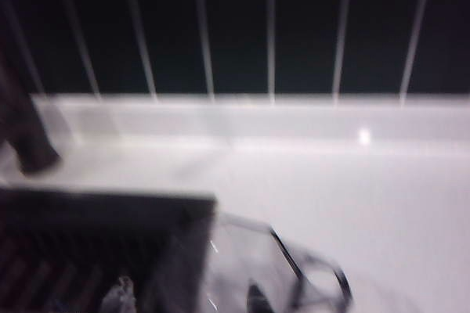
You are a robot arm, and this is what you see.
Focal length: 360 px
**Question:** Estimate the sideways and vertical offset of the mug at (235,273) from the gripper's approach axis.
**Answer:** Right: 1.6 centimetres, down: 16.8 centimetres.

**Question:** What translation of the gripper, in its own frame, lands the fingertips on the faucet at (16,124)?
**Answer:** Left: 22.8 centimetres, down: 9.8 centimetres, forward: 29.0 centimetres.

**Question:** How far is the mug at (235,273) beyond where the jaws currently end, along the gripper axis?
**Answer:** 14.7 centimetres.

